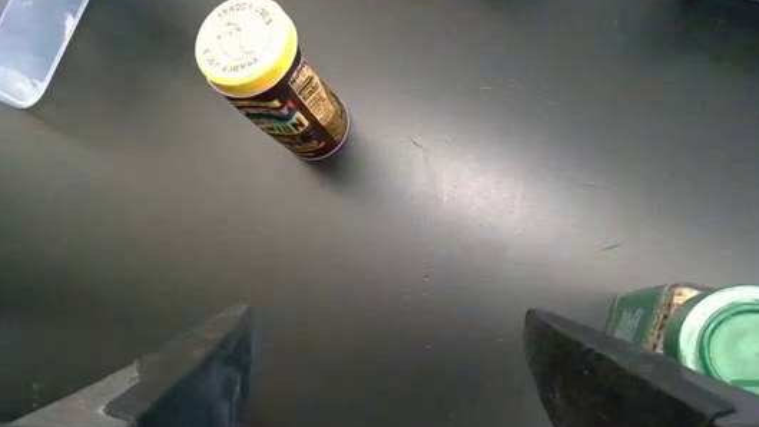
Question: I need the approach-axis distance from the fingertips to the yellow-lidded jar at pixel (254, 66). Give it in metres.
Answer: 0.141 metres

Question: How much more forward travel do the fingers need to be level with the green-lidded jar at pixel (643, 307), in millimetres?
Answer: 85 millimetres

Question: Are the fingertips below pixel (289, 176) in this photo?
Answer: yes

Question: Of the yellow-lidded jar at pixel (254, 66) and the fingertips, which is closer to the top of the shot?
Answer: the yellow-lidded jar at pixel (254, 66)

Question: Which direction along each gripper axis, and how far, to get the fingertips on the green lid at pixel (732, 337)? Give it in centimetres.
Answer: right by 11.5 centimetres; down by 2.5 centimetres; forward by 3.4 centimetres

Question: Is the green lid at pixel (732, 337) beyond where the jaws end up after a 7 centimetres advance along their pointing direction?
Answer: no

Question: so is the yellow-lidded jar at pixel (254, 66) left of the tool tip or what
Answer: yes

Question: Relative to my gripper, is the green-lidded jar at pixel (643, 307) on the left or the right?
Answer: right

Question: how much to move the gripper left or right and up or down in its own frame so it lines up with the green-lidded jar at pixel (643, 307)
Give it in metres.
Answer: right by 0.119 metres; down by 0.041 metres

